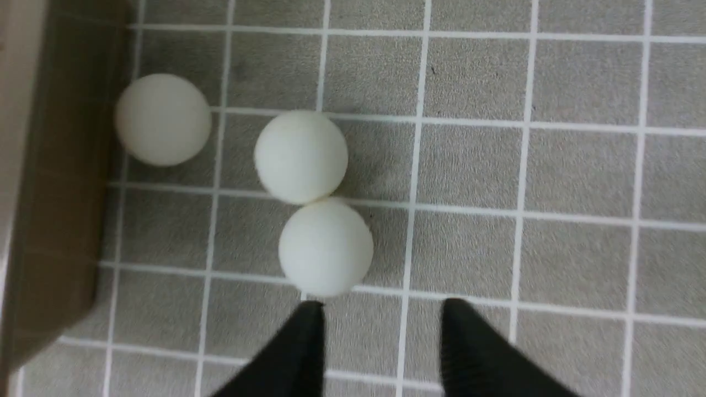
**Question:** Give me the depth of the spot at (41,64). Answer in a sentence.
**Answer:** The depth of the spot at (41,64) is 16.8 cm.

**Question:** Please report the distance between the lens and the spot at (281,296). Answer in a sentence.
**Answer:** From the viewpoint of this photo, the spot at (281,296) is 24.3 cm away.

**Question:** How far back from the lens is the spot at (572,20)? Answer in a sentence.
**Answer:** The range from the camera to the spot at (572,20) is 22.9 cm.

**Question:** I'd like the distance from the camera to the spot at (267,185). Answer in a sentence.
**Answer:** From where the picture was taken, the spot at (267,185) is about 21.6 cm away.

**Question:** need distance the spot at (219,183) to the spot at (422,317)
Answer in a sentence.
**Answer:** The Euclidean distance from the spot at (219,183) to the spot at (422,317) measures 11.9 cm.

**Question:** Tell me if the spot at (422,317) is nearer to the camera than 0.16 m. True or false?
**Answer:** False

